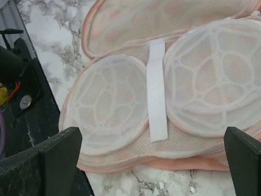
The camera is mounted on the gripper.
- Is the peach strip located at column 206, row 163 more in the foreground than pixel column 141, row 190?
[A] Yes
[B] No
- [A]
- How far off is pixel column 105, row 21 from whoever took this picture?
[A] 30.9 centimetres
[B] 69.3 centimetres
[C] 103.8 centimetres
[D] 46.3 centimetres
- [D]
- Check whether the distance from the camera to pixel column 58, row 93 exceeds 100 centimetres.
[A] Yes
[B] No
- [B]
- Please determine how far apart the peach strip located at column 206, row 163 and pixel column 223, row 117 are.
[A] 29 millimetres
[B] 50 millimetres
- [B]
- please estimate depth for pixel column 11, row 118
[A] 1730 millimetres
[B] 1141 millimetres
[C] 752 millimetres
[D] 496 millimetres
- [D]
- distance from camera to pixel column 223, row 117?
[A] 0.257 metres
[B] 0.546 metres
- [A]
